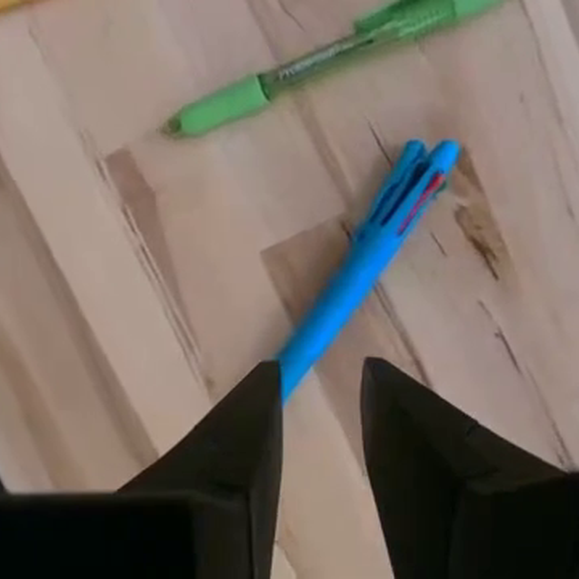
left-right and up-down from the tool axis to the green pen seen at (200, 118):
left by 3.7 cm / up by 4.8 cm
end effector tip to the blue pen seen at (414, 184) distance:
10.4 cm
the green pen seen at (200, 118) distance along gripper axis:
11.3 cm
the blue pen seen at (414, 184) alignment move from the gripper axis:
right by 4.1 cm / up by 2.6 cm
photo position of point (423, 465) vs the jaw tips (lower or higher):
lower
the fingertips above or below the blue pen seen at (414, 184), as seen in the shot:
below
